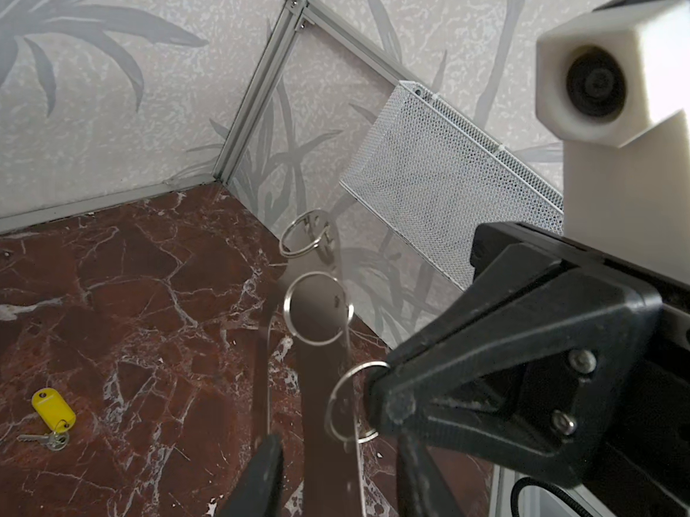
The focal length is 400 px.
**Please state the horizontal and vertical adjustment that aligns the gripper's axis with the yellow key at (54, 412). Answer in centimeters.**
Aligning the claw with the yellow key at (54, 412) in the gripper's own frame takes 28 centimeters to the left and 23 centimeters down.

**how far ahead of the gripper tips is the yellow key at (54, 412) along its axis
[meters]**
0.21 meters more.

